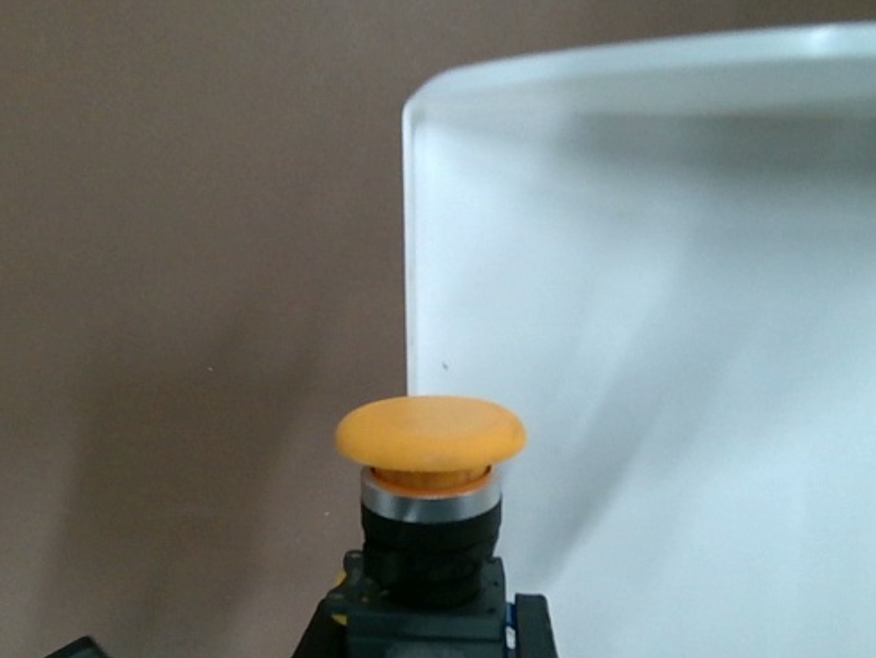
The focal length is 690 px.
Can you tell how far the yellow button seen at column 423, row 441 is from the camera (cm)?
13.3 centimeters
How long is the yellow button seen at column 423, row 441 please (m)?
0.037 meters
